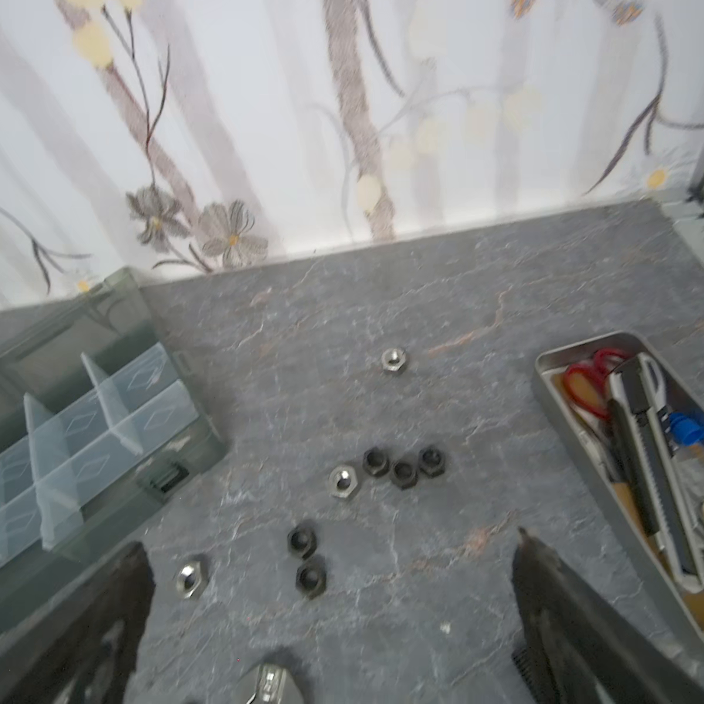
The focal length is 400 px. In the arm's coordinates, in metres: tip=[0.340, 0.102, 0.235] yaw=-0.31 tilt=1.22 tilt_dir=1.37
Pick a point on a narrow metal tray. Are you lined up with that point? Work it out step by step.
Narrow metal tray: pixel (545, 377)
Where the gripper would land if it went straight down: (424, 662)
Gap right in the image ~ 0.127 m
Gap up in the image ~ 0.168 m
Image right, in the arm's axes = (cos(yaw), sin(yaw)) = (cos(-0.31), sin(-0.31)) = (0.952, -0.305)
Image up, in the arm's axes = (-sin(yaw), cos(yaw)) = (0.305, 0.952)
Move = gap right * image right + gap up * image up = 0.127 * (0.952, -0.305) + 0.168 * (0.305, 0.952) = (0.172, 0.121) m
New position = tip + move = (0.340, 0.102) + (0.172, 0.121) = (0.512, 0.223) m
Length of the move = sqrt(0.172**2 + 0.121**2) = 0.210 m
Lined up (within 0.02 m)? 0.210 >= 0.02, so no
